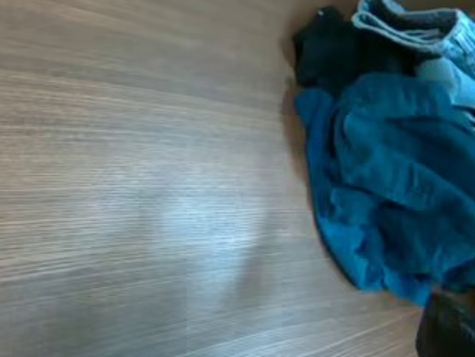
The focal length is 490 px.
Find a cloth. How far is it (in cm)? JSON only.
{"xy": [423, 205], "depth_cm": 56.8}
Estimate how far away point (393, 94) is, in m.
0.558
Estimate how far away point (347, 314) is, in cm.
57.1
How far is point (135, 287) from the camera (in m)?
0.391
